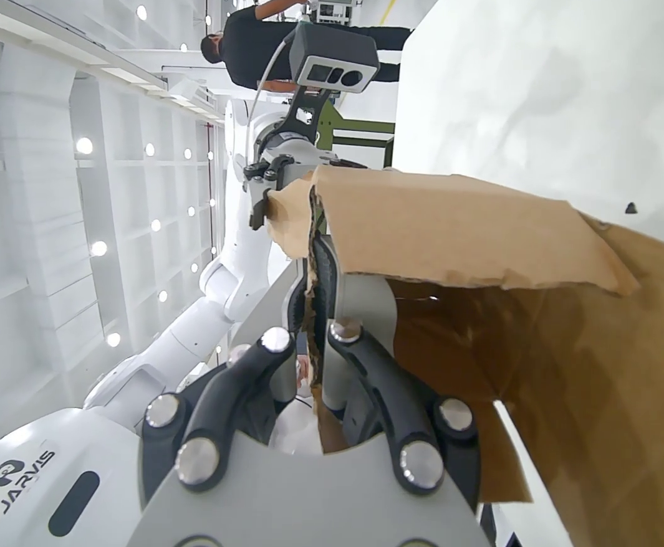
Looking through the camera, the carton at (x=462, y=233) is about 7.2 cm away.
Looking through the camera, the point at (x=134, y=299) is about 476.8 cm away.
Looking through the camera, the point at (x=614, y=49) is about 16.6 cm away.
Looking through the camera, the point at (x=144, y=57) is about 366.5 cm away.
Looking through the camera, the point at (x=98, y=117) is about 379.2 cm away.
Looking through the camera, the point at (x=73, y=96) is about 367.9 cm away.
